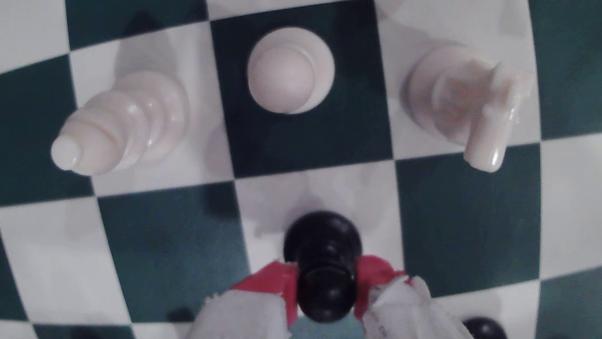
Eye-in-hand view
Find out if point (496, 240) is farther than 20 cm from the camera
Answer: nope
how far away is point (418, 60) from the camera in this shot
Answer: 11.0 cm
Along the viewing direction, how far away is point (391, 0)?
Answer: 10.7 cm
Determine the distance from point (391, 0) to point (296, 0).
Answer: 2.0 cm
